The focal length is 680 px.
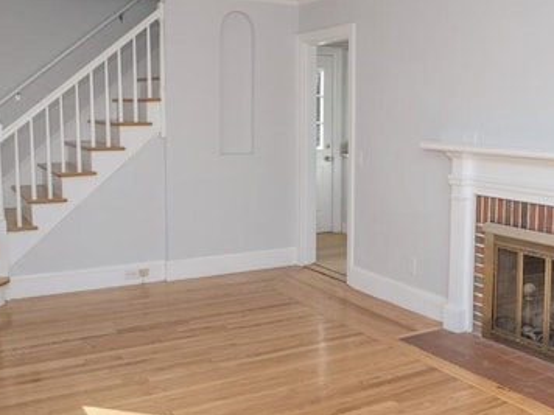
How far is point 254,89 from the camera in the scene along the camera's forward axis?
603 cm

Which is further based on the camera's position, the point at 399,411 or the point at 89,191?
the point at 89,191

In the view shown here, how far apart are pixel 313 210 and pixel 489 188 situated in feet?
8.08

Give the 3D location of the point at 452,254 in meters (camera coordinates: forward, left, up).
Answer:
(4.32, -1.13, -0.30)

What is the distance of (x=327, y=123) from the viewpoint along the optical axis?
25.6ft

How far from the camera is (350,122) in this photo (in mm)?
5437

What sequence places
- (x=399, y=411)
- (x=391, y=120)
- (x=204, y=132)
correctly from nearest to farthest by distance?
(x=399, y=411) → (x=391, y=120) → (x=204, y=132)

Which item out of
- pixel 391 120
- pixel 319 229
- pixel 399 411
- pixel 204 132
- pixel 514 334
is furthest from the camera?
pixel 319 229

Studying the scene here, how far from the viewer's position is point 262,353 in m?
4.07

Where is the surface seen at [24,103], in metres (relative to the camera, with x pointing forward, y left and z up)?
(6.27, 2.22, 0.93)

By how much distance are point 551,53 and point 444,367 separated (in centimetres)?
184

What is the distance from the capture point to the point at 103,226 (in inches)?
222

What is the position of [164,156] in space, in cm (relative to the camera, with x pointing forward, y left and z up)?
(577, 93, 43)

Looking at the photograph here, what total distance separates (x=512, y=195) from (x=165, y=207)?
301cm

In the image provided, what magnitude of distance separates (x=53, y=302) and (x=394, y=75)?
9.89ft

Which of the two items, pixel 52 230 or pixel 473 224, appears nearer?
pixel 473 224

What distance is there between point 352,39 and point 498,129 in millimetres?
1716

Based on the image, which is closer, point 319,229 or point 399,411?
point 399,411

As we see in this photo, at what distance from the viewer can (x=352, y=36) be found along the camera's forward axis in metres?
5.28

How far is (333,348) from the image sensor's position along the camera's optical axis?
4105mm

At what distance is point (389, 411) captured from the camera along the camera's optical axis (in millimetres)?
3238

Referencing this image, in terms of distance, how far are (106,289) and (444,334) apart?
274 cm

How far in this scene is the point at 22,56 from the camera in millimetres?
6218
